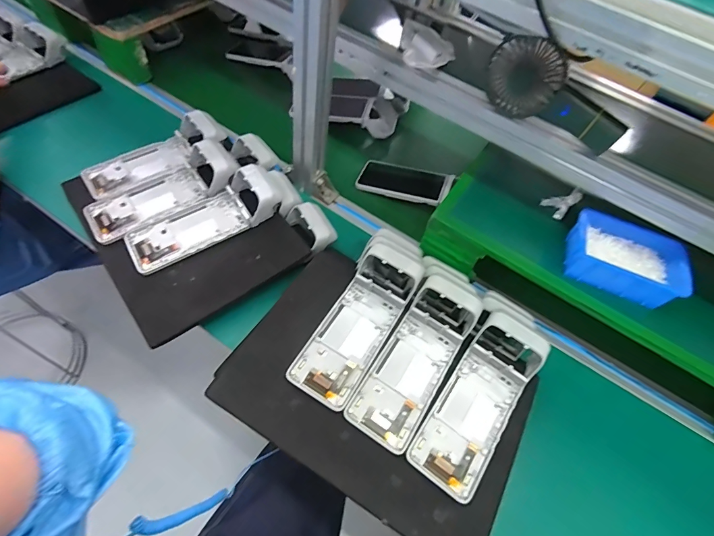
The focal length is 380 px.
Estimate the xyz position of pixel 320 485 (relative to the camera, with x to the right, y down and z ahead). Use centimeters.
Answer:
(-5.7, 33.5, 58.9)

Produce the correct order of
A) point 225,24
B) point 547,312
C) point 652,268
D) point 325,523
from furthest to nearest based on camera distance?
point 225,24, point 547,312, point 325,523, point 652,268

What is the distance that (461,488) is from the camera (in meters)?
0.42

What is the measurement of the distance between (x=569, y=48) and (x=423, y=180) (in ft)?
1.88

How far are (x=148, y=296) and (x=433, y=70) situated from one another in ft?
1.72

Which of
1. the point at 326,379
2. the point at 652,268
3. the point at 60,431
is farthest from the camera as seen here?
the point at 652,268

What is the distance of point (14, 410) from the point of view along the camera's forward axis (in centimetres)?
23.9

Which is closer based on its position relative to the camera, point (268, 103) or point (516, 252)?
point (516, 252)

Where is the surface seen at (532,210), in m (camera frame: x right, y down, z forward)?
(0.272, -0.089, 0.593)

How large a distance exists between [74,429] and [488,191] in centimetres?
57.6

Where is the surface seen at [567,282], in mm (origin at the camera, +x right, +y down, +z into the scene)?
(302, 21, 548)

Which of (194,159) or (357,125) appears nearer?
(194,159)

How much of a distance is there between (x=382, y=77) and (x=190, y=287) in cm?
43.2

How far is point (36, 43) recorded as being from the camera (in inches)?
29.27

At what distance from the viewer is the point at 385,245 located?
1.750 ft

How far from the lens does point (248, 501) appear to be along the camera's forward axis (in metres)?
0.55

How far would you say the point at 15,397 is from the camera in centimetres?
24.9

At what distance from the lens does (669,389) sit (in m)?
0.59

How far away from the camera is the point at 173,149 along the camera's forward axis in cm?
64.5

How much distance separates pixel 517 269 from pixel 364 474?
338mm

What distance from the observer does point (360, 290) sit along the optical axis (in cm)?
53.3

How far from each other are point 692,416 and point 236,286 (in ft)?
2.20

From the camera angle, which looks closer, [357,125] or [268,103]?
[357,125]
